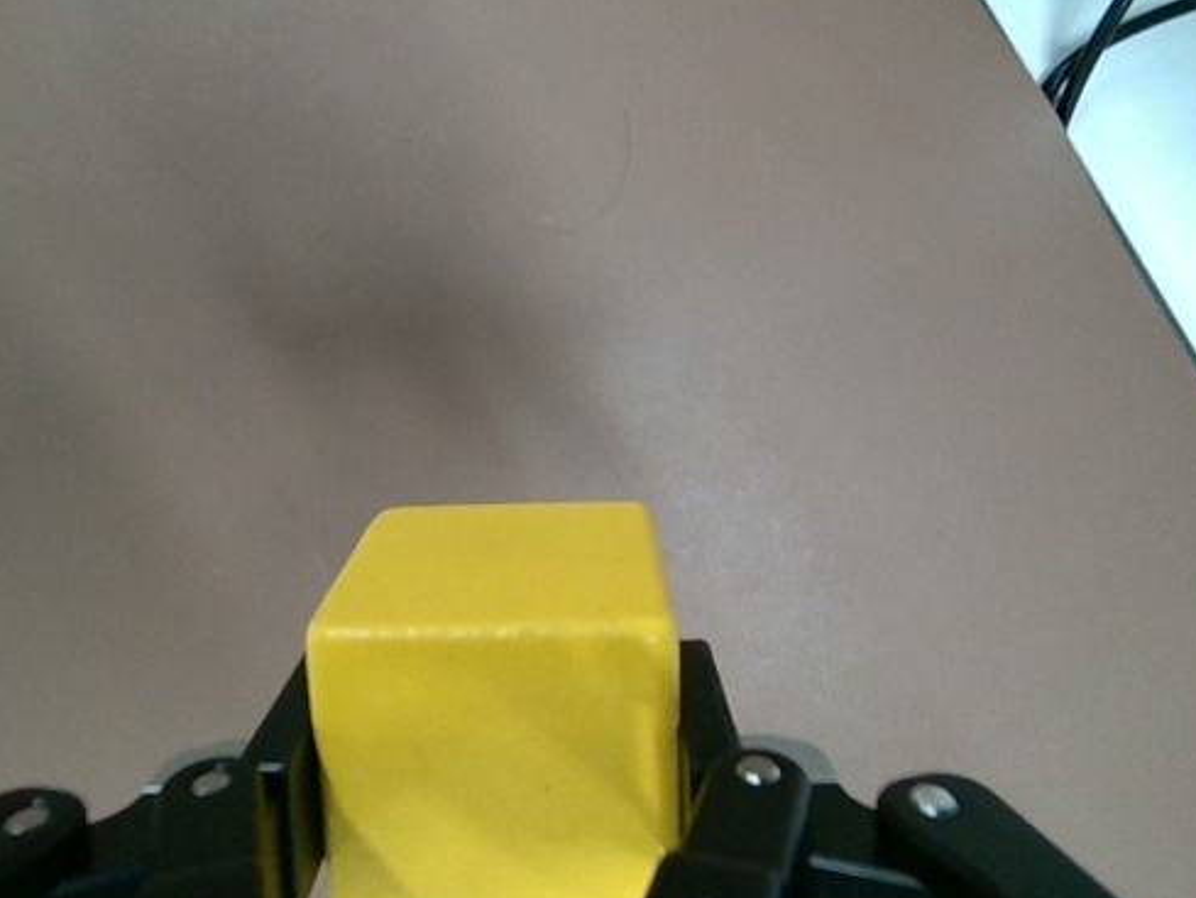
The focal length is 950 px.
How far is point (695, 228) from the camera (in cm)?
34.7
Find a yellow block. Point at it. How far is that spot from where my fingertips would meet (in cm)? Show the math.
Where the fingertips would meet: pixel (508, 686), depth ≈ 16.4 cm
Yellow block: pixel (492, 644), depth ≈ 12.3 cm
Ahead = object depth − fingertip depth = 12.3 − 16.4 = -4.1 cm
Right of the fingertips ≈ 0.1 cm
Down from the fingertips ≈ -2.0 cm
Total distance = √(ahead² + right² + down²) = √((-4.1)² + 0.1² + (-2.0)²) = 4.6 cm
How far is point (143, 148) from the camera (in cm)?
34.2
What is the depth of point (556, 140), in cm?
34.7
